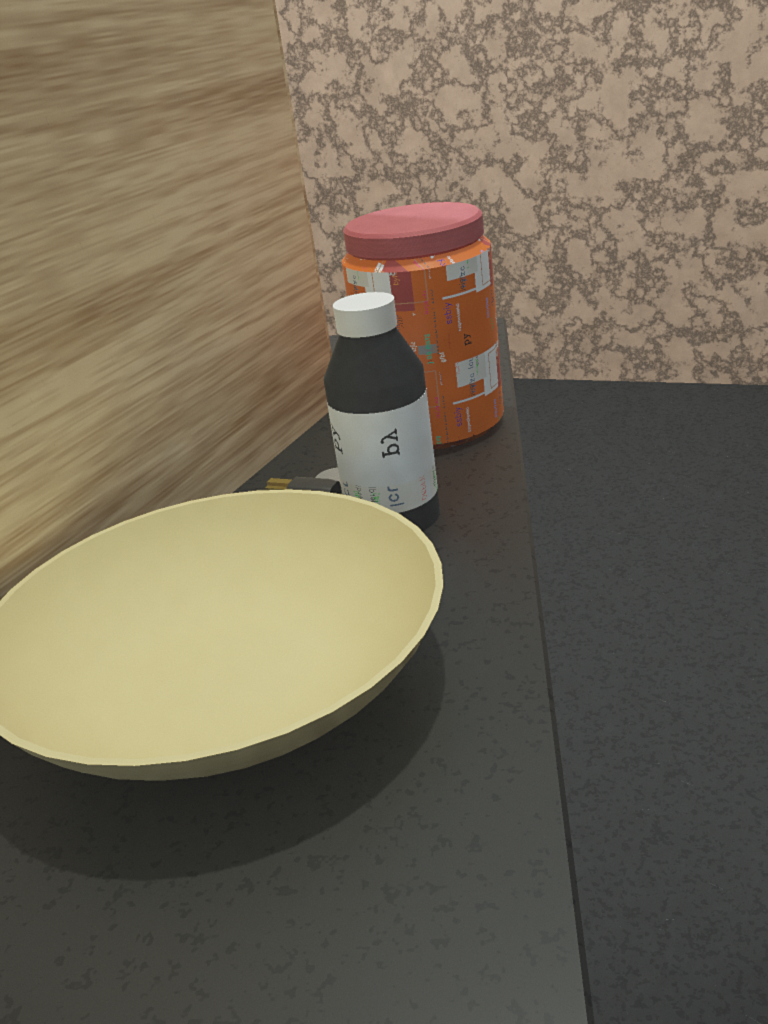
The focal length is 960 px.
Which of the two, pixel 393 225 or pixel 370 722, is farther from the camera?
pixel 393 225

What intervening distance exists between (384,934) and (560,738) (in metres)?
1.310

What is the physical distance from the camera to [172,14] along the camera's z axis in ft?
1.595

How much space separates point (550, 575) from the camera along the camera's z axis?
196.9 cm

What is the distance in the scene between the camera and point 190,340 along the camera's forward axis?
525mm

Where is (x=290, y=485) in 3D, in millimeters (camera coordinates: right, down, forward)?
(-53, -15, 545)

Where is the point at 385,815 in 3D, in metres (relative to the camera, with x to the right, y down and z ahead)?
(0.001, 0.105, 0.332)

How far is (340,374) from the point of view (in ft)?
1.537

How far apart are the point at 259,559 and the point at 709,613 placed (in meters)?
1.488

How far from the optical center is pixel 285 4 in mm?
2695

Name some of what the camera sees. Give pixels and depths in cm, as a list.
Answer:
- bottle [380,411]: 46.8 cm
- jar [437,305]: 54.5 cm

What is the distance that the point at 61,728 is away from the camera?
1.226ft

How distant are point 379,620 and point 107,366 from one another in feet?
0.612

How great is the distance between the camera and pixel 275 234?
0.589 m

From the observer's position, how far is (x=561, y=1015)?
26.1cm

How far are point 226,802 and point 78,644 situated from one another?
11.9cm

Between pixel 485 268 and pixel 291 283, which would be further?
pixel 291 283
